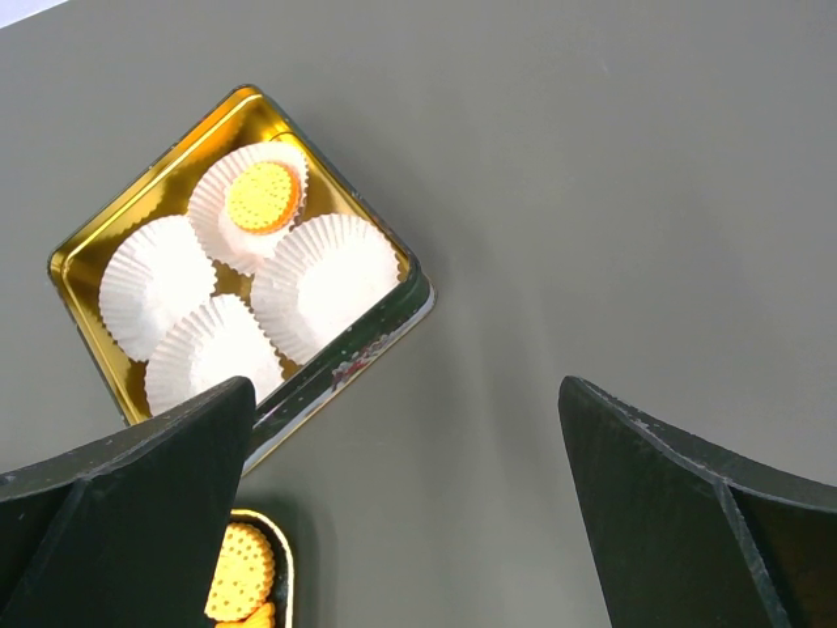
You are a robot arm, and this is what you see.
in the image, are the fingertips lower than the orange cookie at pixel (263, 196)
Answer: yes
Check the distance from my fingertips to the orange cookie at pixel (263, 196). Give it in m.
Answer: 0.221
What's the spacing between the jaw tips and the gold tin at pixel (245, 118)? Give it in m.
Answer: 0.249
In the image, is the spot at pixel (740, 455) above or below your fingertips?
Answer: below
